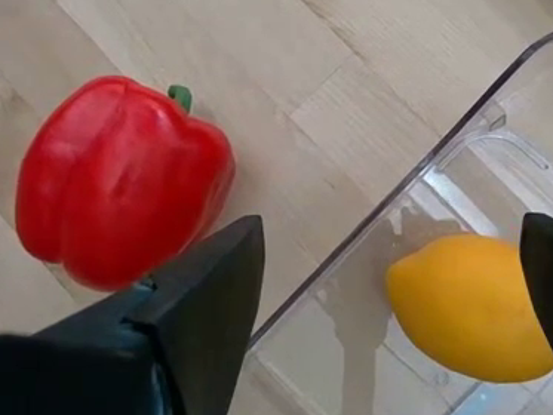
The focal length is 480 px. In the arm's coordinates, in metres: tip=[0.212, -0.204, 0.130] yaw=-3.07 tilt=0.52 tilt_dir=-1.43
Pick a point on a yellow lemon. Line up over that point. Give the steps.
Yellow lemon: pixel (478, 306)
Spot straight below the gripper: (373, 245)
Gap right in the image ≈ 0.038 m
Gap up in the image ≈ -0.022 m
Image right, in the arm's axes = (cos(yaw), sin(yaw)) = (cos(-3.07), sin(-3.07)) = (-0.997, -0.072)
Image up, in the arm's axes = (-sin(yaw), cos(yaw)) = (0.072, -0.997)
Move = gap right * image right + gap up * image up = 0.038 * (-0.997, -0.072) + (-0.022) * (0.072, -0.997) = (-0.039, 0.019) m
New position = tip + move = (0.212, -0.204) + (-0.039, 0.019) = (0.173, -0.185) m
Distance to move = sqrt((-0.039)^2 + 0.019^2) = 0.043 m
Lined up to begin with (within 0.02 m)? 0.043 >= 0.02, so no
